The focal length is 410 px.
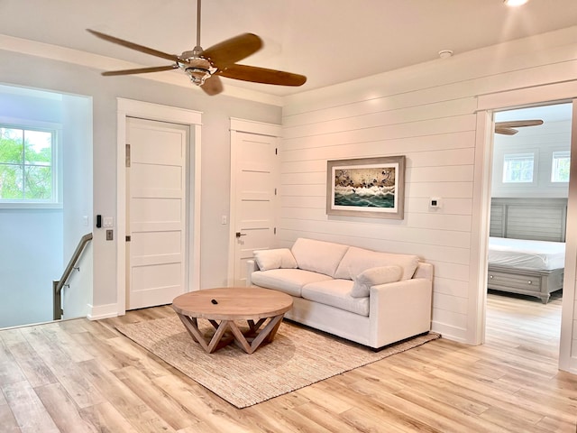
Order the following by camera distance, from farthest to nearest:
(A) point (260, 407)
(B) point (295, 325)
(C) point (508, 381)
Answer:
1. (B) point (295, 325)
2. (C) point (508, 381)
3. (A) point (260, 407)

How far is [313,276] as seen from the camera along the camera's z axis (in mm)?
4625

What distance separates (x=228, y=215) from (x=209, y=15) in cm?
269

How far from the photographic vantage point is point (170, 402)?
106 inches

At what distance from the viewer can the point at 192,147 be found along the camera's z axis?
5.05 metres

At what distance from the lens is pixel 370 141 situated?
477 centimetres

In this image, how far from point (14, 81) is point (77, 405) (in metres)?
2.97

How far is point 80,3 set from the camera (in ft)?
9.87

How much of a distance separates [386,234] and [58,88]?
368 cm

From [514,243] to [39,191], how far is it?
24.1ft

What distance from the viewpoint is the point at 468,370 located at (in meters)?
3.32

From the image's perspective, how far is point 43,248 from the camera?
598 centimetres

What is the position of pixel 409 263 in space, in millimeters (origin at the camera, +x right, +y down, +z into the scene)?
(1205, 470, 4117)

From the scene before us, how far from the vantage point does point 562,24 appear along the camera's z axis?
3178 millimetres

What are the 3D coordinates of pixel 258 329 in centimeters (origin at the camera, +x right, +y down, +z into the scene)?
(-29, 108, 394)

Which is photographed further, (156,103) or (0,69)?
(156,103)

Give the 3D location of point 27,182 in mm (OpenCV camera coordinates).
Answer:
(-3752, -486, 5957)

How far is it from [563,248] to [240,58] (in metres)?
5.73

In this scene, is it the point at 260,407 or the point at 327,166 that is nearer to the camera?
the point at 260,407

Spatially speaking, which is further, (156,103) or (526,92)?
(156,103)

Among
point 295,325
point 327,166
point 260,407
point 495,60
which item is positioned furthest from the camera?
point 327,166

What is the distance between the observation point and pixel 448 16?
10.1 feet

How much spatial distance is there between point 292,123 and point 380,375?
12.0 ft
